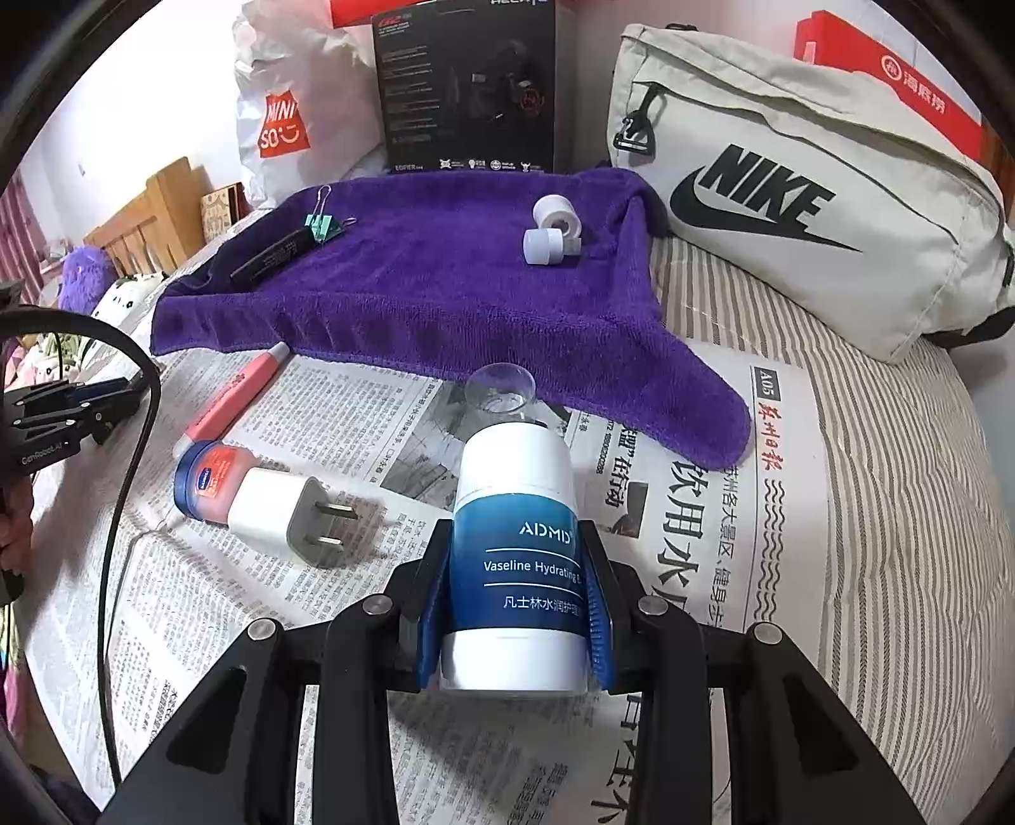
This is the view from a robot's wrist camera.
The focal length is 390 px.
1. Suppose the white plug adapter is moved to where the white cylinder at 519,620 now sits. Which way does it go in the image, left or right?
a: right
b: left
a
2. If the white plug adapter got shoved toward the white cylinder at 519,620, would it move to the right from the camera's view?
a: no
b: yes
b
